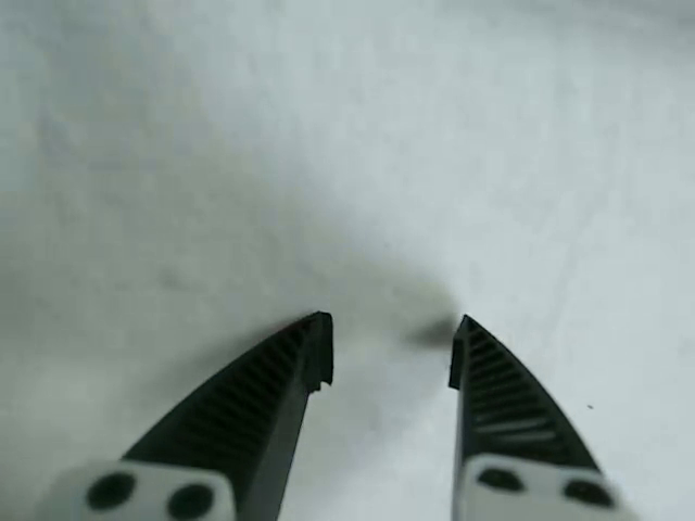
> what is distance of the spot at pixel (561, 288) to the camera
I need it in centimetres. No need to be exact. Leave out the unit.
13
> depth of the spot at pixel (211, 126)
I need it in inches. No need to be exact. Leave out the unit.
5
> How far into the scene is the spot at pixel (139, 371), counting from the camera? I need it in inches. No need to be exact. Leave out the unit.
5
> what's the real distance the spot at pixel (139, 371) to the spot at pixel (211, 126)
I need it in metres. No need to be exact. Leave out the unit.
0.06
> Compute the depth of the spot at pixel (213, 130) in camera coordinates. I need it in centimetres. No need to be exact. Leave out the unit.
11
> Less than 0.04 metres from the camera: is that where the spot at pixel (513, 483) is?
no
